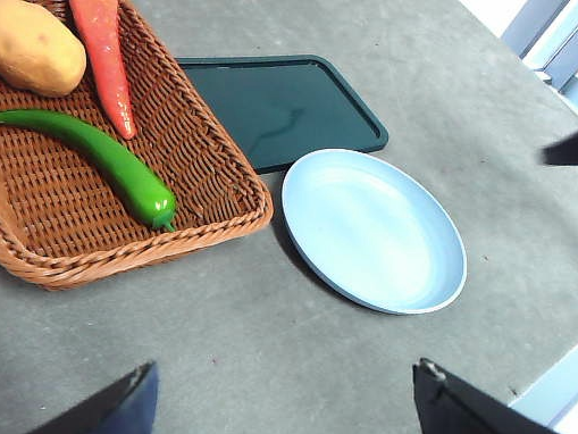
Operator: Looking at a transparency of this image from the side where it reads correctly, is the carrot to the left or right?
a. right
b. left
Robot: b.
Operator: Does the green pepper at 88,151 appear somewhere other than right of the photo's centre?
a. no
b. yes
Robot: b.
